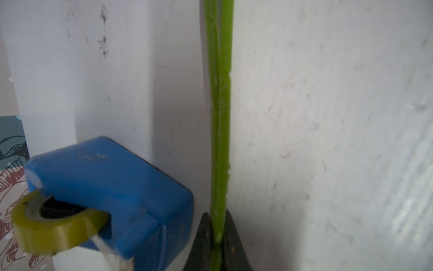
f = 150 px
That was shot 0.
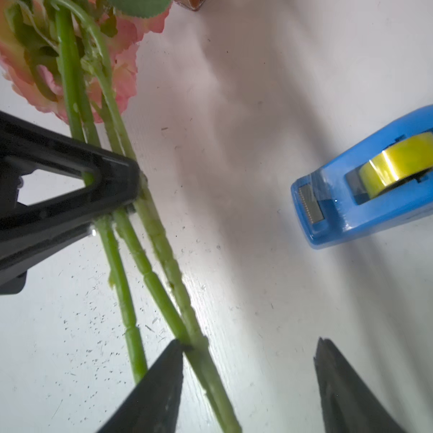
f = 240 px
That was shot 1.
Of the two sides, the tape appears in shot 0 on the left.
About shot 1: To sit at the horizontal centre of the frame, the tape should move left.
